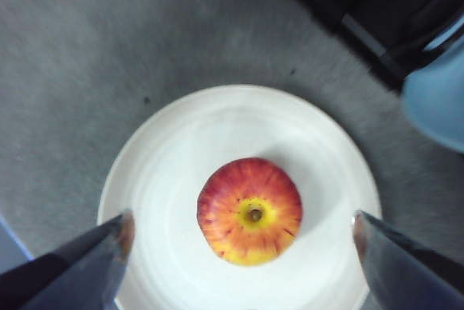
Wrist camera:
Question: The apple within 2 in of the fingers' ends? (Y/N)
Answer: N

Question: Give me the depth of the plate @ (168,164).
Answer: Estimated at 10.8 in.

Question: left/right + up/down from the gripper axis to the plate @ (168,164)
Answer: It's 2.3 in left and 1.4 in down in the gripper's frame.

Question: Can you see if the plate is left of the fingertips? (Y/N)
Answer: Y

